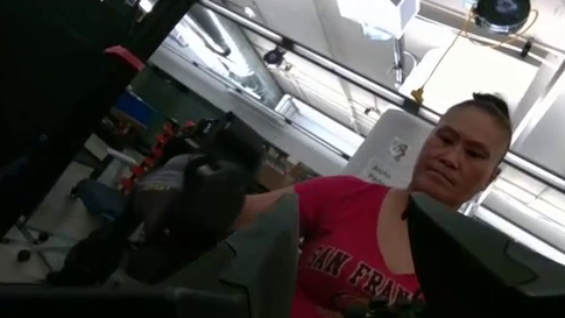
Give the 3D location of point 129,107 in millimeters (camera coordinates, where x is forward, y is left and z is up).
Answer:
(3260, 1269, 432)

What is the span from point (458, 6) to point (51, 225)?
127.01 inches

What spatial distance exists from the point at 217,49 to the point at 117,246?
429.6 centimetres

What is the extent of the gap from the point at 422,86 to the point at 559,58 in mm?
878

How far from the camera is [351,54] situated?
3.930 m

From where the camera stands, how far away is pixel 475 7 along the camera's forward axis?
2126 mm

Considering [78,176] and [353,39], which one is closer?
[78,176]

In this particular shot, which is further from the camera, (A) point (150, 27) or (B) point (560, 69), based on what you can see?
(B) point (560, 69)

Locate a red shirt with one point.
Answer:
[347,259]

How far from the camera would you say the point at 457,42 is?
2503 millimetres

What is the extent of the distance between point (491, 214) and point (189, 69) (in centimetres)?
430.7

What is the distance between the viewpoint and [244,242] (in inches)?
2.97

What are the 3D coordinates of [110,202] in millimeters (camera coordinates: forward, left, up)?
(2921, 1269, -317)

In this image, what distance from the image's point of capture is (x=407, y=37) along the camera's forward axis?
314.5cm

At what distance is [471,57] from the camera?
253.3 cm

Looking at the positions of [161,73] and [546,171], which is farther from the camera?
[161,73]

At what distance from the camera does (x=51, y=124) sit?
1.781 feet

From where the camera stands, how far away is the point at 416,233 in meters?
0.095
